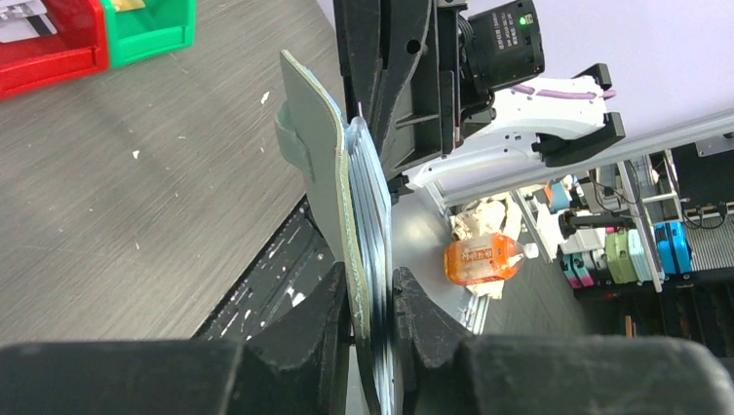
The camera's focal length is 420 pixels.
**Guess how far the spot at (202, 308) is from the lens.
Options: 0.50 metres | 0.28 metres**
0.50 metres

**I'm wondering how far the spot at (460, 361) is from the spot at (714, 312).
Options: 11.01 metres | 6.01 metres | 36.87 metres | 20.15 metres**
6.01 metres

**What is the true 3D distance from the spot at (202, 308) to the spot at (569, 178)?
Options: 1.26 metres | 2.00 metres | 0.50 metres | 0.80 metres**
1.26 metres

